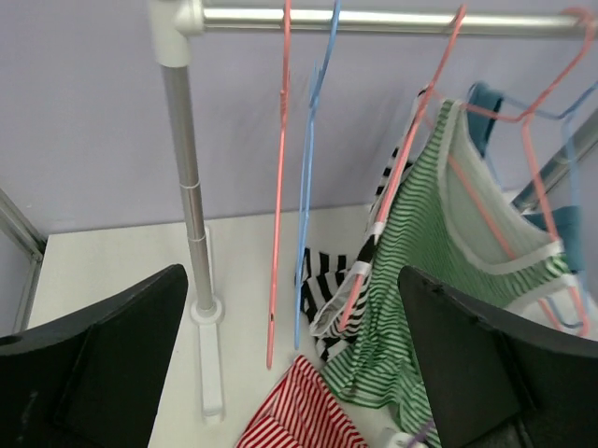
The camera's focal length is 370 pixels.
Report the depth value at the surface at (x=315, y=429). 55.8 cm.
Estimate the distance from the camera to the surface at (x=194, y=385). 59.1 cm.
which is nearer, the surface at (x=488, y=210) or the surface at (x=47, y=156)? The surface at (x=488, y=210).
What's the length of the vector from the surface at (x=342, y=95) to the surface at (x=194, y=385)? 53.4 cm.
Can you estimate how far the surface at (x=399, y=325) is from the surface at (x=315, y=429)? 22.6 cm.
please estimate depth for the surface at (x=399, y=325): 65.1 cm.
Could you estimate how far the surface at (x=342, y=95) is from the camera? 59.7 cm.
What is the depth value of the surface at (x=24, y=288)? 67.9 cm.
